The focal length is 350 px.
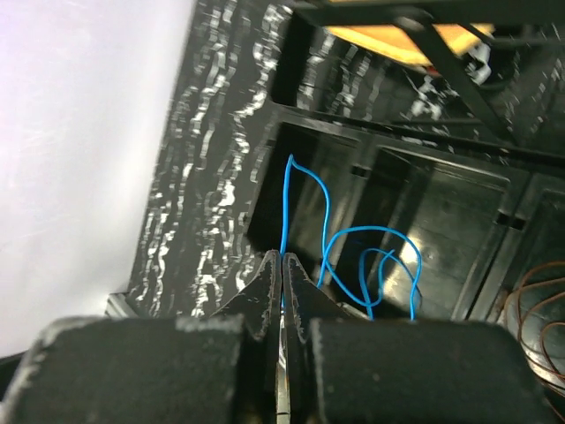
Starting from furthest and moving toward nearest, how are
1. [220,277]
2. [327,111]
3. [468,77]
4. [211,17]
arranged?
[211,17], [220,277], [327,111], [468,77]

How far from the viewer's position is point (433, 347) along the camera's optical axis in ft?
0.107

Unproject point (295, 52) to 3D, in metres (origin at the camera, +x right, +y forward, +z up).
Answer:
(0.011, 0.396, 0.188)

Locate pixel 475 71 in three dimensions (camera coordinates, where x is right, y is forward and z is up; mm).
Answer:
(175, 317, 133)

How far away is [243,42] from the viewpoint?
0.534 m

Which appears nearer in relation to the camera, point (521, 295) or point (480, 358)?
point (480, 358)

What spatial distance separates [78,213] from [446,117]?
661 millimetres

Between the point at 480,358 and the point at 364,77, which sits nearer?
the point at 480,358

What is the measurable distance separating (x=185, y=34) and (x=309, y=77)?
1.103ft

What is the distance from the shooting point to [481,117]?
7.80 inches

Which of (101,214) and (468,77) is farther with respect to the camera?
(101,214)

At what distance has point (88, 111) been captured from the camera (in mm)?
623

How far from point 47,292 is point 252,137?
21.08 inches

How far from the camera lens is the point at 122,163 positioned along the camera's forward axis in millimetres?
696

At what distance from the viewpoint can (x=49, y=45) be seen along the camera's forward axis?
552 millimetres

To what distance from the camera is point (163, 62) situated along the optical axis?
0.683m

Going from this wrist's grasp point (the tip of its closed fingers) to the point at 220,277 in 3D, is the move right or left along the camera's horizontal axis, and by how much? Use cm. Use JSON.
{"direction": "left", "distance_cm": 9.9}

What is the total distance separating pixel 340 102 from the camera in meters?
0.411

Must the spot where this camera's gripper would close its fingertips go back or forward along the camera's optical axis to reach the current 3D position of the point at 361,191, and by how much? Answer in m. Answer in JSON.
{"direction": "forward", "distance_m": 0.148}

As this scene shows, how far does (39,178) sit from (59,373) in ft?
2.341

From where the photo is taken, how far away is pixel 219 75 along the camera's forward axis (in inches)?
22.32

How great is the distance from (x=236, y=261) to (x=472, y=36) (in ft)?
1.274

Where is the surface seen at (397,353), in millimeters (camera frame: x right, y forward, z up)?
(10, 32, -13)

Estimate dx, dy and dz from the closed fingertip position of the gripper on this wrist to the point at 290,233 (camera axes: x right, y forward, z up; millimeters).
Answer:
(7, 294, -3)

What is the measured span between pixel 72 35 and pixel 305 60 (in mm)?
425

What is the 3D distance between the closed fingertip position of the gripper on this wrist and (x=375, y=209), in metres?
0.196

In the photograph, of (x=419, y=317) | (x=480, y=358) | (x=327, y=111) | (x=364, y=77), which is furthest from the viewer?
(x=327, y=111)
